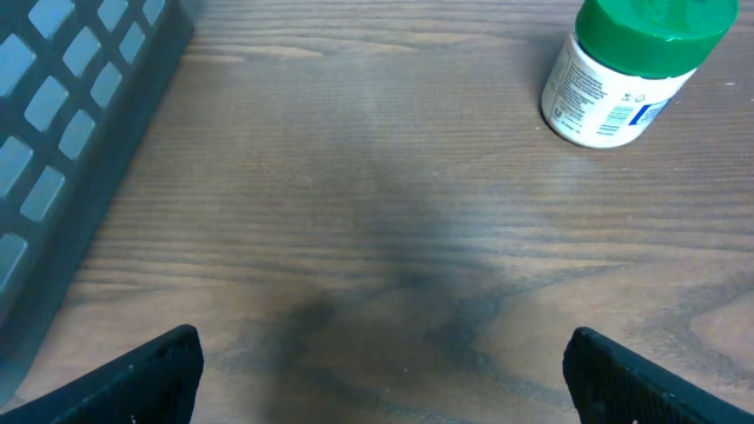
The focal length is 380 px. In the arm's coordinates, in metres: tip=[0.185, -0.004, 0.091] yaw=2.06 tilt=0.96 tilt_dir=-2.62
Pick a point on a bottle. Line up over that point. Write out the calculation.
Bottle: at (640, 42)
Where the gripper would land: (384, 385)
Error right in the picture: about 0.122 m
Error up in the picture: about 0.141 m
Picture right, in the arm's axes = (cos(yaw), sin(yaw)) = (cos(2.06), sin(2.06)) = (-0.470, 0.883)
Picture up, in the arm's axes = (-sin(yaw), cos(yaw)) = (-0.883, -0.470)
Move = error right * picture right + error up * picture up = 0.122 * (-0.470, 0.883) + 0.141 * (-0.883, -0.470) = (-0.182, 0.041) m
Goal = tip + move = (0.185, -0.004) + (-0.182, 0.041) = (0.003, 0.037) m
Distance to move = sqrt((-0.182)^2 + 0.041^2) = 0.187 m
Lined up before moving (within 0.02 m)? 0.187 >= 0.02, so no
